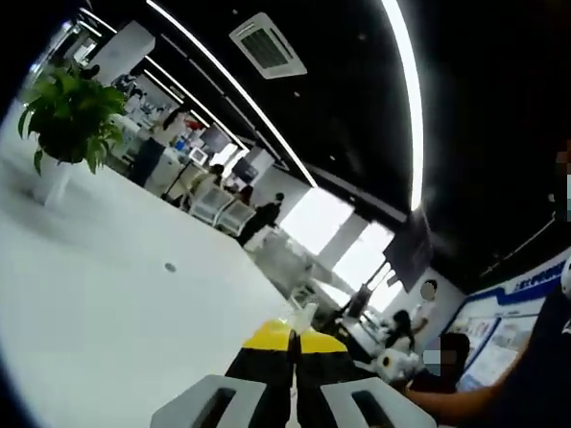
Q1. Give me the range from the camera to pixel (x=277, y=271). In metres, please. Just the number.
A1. 1.699

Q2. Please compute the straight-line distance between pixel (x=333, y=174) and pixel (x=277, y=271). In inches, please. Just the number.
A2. 148.8

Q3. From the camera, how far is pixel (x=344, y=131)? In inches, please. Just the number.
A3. 122.5

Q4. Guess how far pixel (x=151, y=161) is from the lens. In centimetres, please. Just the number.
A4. 218.5

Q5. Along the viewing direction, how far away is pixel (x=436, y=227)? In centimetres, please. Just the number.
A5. 313.5

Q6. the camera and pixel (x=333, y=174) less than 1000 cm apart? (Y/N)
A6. Y

